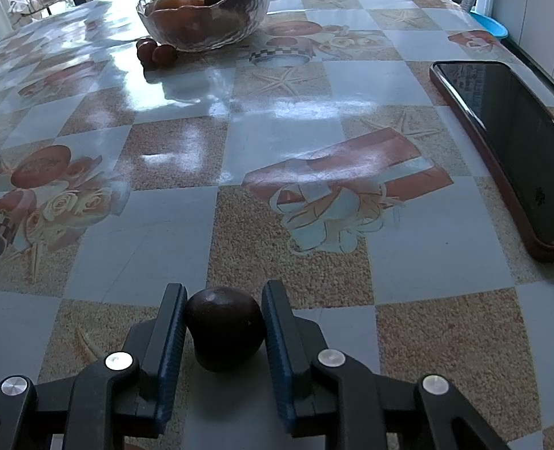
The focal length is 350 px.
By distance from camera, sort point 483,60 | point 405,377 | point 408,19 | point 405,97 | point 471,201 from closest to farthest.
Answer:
point 405,377, point 471,201, point 405,97, point 483,60, point 408,19

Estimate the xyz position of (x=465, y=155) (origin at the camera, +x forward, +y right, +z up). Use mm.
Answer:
(174, 107, 37)

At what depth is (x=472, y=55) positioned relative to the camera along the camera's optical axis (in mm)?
242

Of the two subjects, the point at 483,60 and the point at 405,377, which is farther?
the point at 483,60

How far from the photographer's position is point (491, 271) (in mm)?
132

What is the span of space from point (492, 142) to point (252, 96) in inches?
5.98

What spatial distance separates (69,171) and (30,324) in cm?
10.6

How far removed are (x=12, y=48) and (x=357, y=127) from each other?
59.6cm

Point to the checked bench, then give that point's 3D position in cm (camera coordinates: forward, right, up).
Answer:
(174,136), at (20.1, -6.1, 5.3)

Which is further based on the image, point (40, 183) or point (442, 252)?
point (40, 183)

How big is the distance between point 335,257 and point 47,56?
0.433 meters

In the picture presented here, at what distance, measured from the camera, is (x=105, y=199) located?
172mm

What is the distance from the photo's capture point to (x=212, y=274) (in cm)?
14.1

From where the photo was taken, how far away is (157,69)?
263 millimetres

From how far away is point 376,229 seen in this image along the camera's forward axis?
0.492ft

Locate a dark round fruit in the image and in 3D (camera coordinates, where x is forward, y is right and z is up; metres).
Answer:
(225, 328), at (0.104, -0.015, -0.032)

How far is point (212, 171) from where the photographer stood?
0.178 meters

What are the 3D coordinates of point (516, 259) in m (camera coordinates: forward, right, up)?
(0.133, 0.111, -0.017)

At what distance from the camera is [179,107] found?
0.725 ft
